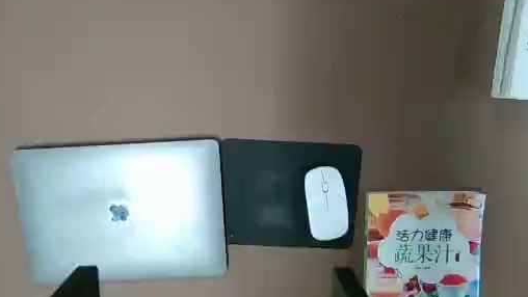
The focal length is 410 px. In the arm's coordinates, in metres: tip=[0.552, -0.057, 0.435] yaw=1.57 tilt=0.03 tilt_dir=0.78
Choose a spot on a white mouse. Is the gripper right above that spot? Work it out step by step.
White mouse: at (325, 203)
Where the gripper would land: (231, 132)
Offset right in the picture ≈ 0.135 m
Offset up in the picture ≈ -0.101 m
Picture right, in the arm's axes = (cos(yaw), sin(yaw)) = (cos(1.57), sin(1.57)) = (0.001, 1.000)
Picture up, in the arm's axes = (-sin(yaw), cos(yaw)) = (-1.000, 0.001)
Move = offset right × picture right + offset up × picture up = 0.135 × (0.001, 1.000) + (-0.101) × (-1.000, 0.001) = (0.101, 0.135) m
Goal = tip + move = (0.552, -0.057) + (0.101, 0.135) = (0.653, 0.078) m
Distance to move = √(0.101² + 0.135²) = 0.169 m
Lined up (within 0.02 m)? 0.169 ≥ 0.02, so no
